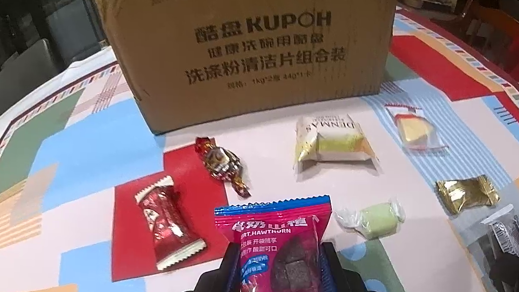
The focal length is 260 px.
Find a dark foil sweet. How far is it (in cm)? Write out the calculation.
Position in the image: (222, 165)
Opposite edges: (215, 178), (233, 153)
Span in pixels = sqrt((233 - 215)**2 + (178 - 153)**2) = 31 px
Physical span ~ 2.3 cm
Distance from the camera = focal length * physical span / span in pixels = 260 * 2.3 / 31 = 19.3 cm
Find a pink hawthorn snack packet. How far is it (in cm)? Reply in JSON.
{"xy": [279, 235], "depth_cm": 10.6}
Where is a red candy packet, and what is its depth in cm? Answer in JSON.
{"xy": [164, 222], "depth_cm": 15.2}
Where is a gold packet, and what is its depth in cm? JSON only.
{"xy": [467, 194], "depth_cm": 15.9}
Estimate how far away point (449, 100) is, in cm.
24.0
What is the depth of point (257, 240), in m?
0.104
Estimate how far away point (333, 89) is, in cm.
23.1
